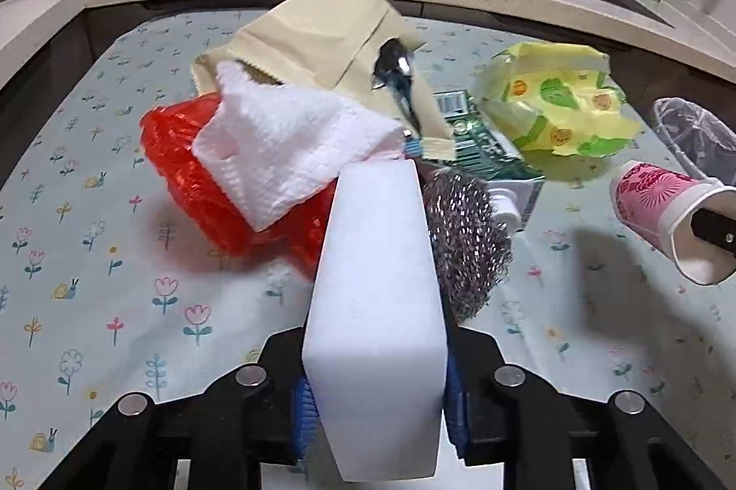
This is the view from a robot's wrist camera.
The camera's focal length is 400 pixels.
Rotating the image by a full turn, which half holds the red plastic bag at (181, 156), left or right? left
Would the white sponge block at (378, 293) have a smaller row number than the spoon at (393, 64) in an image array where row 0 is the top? no
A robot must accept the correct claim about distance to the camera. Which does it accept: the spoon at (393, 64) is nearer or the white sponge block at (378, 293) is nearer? the white sponge block is nearer
